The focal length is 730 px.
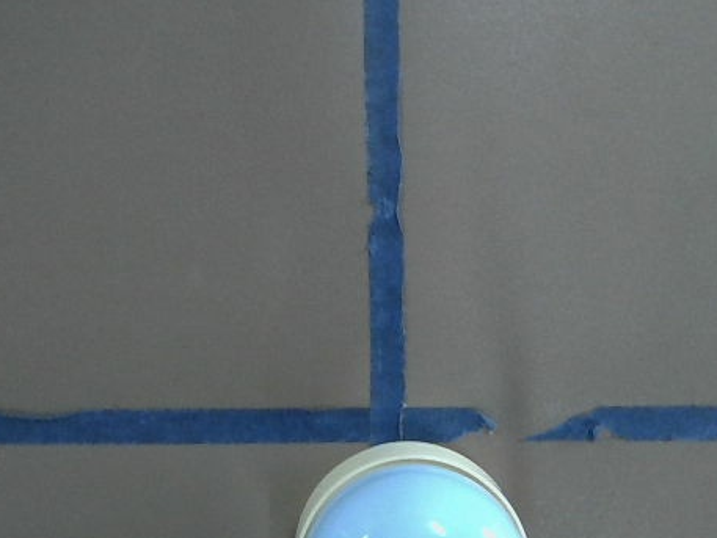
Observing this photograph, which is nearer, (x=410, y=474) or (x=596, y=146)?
(x=410, y=474)

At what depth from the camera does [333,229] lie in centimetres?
20.7

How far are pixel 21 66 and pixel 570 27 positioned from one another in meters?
0.157

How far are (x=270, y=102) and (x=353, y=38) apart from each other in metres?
0.030

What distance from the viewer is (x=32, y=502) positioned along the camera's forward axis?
204 millimetres

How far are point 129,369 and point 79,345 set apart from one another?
0.052ft

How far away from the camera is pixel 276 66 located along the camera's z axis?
8.12 inches

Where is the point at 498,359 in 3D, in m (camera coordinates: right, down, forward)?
(0.040, 0.026, 0.210)

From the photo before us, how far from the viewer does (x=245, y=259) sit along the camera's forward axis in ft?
0.676

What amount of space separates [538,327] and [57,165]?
145mm

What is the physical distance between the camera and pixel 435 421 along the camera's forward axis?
209 mm

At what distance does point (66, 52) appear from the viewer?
204mm

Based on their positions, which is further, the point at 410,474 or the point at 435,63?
the point at 435,63

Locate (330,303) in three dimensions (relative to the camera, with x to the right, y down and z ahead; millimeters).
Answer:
(-8, 10, 207)

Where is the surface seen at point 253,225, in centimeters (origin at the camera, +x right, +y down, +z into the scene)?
(-3.0, -1.3, 20.6)

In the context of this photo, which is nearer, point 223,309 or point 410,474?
point 410,474

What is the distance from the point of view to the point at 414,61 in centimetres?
20.8

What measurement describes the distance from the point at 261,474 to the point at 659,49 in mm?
167

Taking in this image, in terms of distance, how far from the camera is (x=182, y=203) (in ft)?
0.674

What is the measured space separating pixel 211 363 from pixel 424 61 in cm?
10.5

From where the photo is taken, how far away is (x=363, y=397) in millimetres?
208
